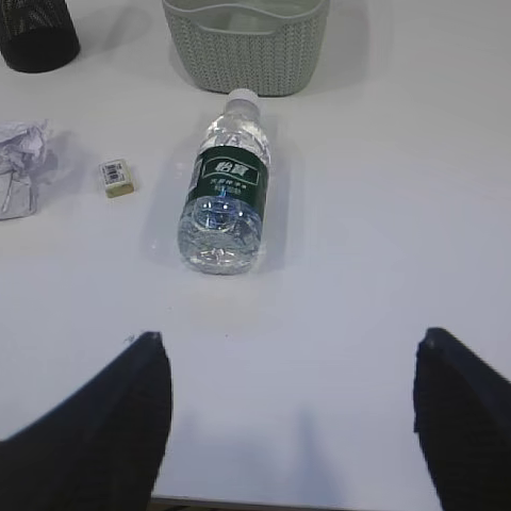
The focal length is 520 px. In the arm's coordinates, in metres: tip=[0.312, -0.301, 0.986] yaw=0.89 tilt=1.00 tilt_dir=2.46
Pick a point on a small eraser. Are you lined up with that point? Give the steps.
Small eraser: pixel (116, 179)
Going straight down, the gripper lands at: (282, 485)
Gap right in the image ≈ -0.138 m
Gap up in the image ≈ 0.238 m
Image right, in the arm's axes = (cos(yaw), sin(yaw)) = (cos(0.89), sin(0.89)) = (0.629, 0.777)
Image up, in the arm's axes = (-sin(yaw), cos(yaw)) = (-0.777, 0.629)
Move = gap right × image right + gap up × image up = -0.138 × (0.629, 0.777) + 0.238 × (-0.777, 0.629) = (-0.272, 0.042) m
Goal = tip + move = (0.312, -0.301) + (-0.272, 0.042) = (0.040, -0.259) m
Length of the move = √((-0.272)² + 0.042²) = 0.275 m
Lined up (within 0.02 m)? 0.275 ≥ 0.02, so no
